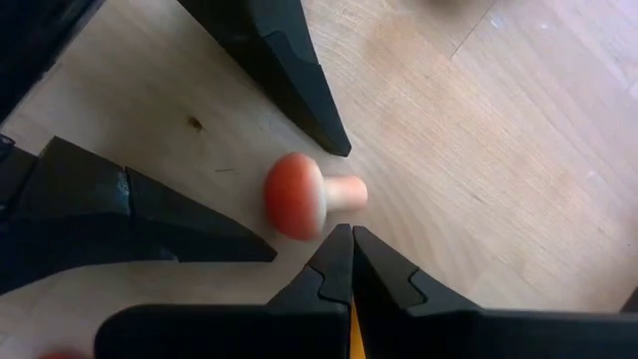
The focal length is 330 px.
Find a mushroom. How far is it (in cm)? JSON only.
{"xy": [302, 194], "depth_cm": 10.6}
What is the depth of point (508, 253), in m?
0.134
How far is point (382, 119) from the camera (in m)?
0.125
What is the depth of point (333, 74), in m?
0.122
